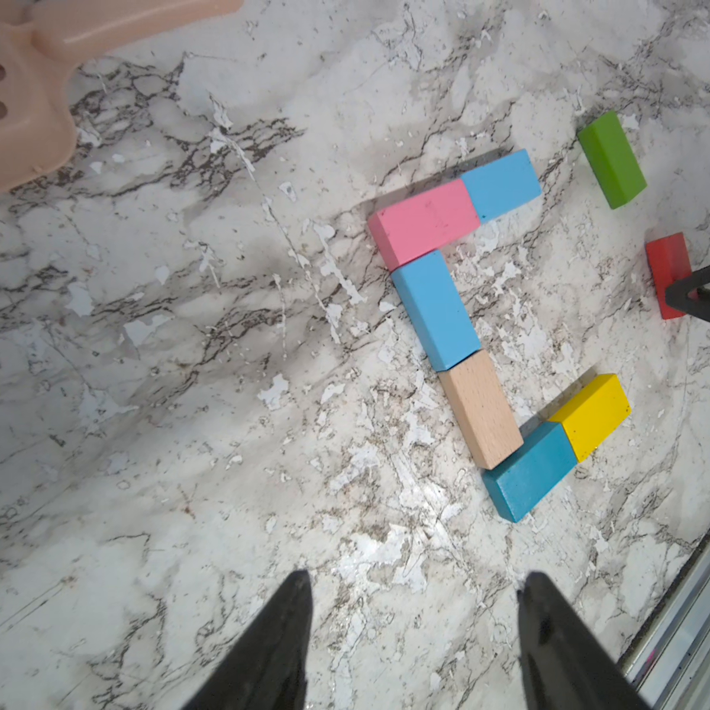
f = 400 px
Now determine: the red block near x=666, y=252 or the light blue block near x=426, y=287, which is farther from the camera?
That's the red block.
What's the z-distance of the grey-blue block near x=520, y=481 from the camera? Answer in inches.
Its depth is about 9.4 inches.
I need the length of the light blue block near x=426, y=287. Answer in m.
Probably 0.058 metres.
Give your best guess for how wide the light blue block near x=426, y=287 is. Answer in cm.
Close to 3.1 centimetres.
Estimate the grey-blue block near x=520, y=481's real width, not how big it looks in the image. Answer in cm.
Around 3.3 centimetres, I'd say.
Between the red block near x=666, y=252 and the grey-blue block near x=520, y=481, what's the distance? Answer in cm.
It's about 20.9 centimetres.
